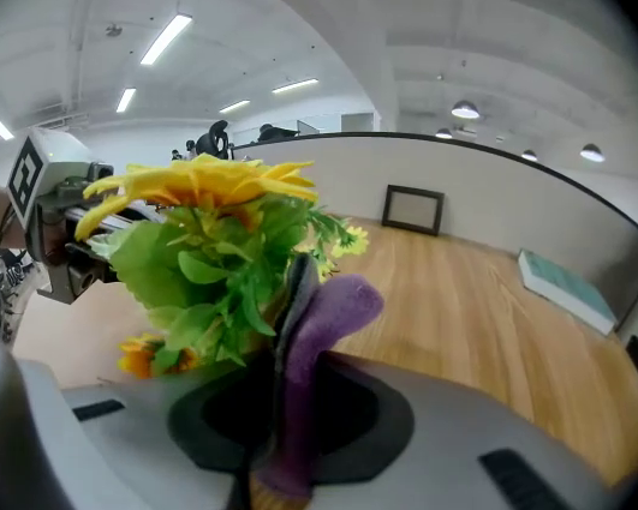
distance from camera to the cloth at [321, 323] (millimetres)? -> 94 millimetres
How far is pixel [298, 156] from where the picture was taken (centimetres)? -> 55.1 centimetres
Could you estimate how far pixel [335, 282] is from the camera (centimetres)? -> 10.6 centimetres
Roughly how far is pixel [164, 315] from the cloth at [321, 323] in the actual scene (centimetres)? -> 8.5 centimetres
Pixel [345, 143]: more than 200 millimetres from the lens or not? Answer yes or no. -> Yes
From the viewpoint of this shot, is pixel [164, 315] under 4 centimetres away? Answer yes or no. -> No
